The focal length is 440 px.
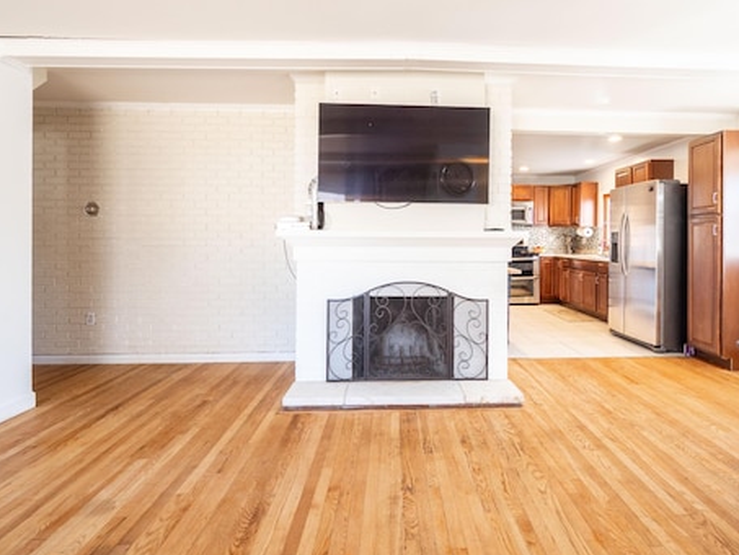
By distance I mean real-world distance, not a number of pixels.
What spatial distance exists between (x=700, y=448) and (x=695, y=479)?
0.40 metres

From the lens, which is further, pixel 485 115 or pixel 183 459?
pixel 485 115

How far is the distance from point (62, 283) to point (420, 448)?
3.76 metres

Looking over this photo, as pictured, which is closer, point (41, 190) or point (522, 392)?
point (522, 392)

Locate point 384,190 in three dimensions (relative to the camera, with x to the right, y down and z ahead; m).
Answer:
(0.12, -0.64, 3.17)

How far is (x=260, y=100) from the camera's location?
3985 millimetres

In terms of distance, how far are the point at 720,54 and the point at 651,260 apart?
2.10 metres

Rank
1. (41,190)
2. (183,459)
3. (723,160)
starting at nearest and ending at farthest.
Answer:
(183,459)
(723,160)
(41,190)

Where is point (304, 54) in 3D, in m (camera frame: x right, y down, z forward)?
(-0.43, -1.51, 2.94)

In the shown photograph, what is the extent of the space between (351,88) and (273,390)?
7.75 ft

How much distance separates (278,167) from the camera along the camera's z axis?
4.21 meters

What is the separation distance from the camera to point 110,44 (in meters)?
2.97

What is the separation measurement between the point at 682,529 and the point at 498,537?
0.74 m

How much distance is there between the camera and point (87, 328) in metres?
4.38

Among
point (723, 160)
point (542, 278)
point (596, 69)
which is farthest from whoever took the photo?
point (542, 278)

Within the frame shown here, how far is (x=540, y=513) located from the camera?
6.01 ft

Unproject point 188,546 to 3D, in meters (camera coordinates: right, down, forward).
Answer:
(-0.66, 0.99, 1.74)

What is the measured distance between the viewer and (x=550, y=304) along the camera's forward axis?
781 cm

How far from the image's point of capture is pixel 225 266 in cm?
431

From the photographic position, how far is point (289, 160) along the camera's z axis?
4206 mm

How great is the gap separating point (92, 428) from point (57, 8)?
2472 millimetres

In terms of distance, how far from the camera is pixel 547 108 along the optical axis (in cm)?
423
